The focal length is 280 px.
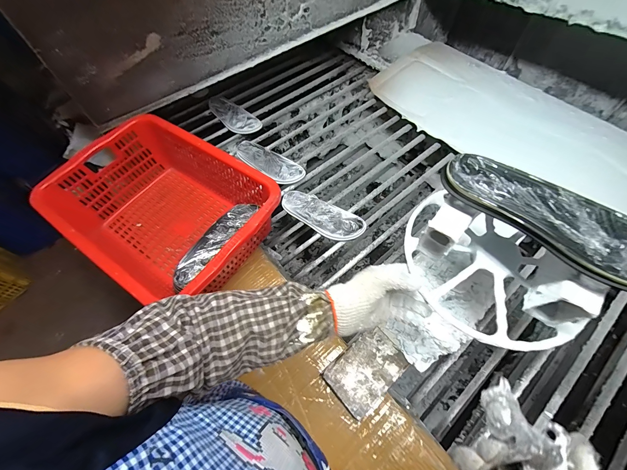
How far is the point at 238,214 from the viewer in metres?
0.703

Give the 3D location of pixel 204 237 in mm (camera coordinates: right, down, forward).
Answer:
(-257, 6, 650)

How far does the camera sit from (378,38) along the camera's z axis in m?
1.215

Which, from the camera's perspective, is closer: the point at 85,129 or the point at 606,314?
the point at 606,314

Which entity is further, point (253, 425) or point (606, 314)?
point (606, 314)

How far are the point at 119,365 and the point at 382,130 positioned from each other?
42.70 inches

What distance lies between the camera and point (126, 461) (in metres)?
0.189

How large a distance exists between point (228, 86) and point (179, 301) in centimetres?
115.6

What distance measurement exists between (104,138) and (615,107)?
194.9 cm

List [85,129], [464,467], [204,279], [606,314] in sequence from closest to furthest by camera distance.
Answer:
[464,467]
[204,279]
[606,314]
[85,129]

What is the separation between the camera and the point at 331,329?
374 mm

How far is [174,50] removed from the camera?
0.762 m

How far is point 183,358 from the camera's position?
0.296 meters

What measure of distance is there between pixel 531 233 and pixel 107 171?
966 mm

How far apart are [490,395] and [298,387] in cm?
40.3

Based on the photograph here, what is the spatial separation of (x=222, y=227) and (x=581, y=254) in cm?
64.1

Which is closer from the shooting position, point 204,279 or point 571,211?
point 571,211

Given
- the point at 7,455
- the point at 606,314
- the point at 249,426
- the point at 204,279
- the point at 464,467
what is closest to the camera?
the point at 7,455

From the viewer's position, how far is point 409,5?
119.5 centimetres

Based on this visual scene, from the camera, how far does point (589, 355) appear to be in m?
0.636

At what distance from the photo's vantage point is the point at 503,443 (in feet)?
0.820

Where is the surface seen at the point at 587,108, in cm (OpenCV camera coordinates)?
(126.9, -58.8, 127.6)

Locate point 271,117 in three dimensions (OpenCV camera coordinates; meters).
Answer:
(-0.168, -0.474, 1.110)
